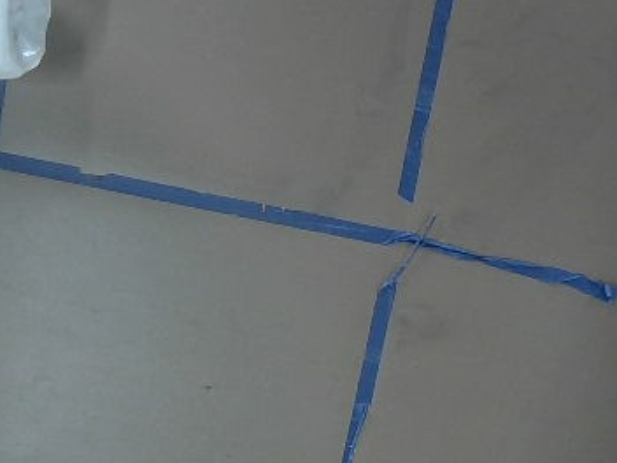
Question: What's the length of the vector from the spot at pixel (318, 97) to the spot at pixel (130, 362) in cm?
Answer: Best guess: 19.4 centimeters.

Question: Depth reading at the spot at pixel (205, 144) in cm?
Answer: That's 48.8 centimeters.

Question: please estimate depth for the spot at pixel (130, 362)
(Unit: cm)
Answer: Looks like 49.6 centimeters.

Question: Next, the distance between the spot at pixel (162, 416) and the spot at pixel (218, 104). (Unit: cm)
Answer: Around 19.0 centimeters, point to point.

